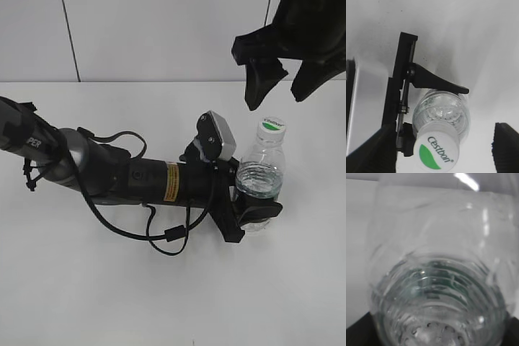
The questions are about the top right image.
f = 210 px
Q: how far are the fingertips from the cap seen at (437,151), in centimeters? Tell me briefly. -> That's about 2.5 centimetres.
